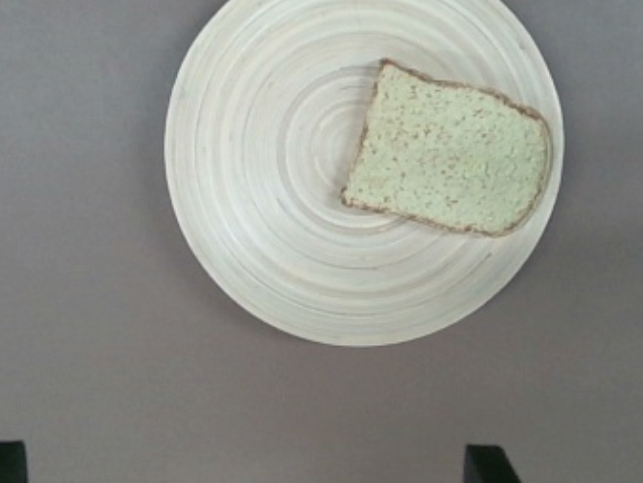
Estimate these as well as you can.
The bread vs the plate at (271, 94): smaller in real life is the bread.
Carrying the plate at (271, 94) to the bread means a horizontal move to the right in the frame.
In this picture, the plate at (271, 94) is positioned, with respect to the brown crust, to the left.
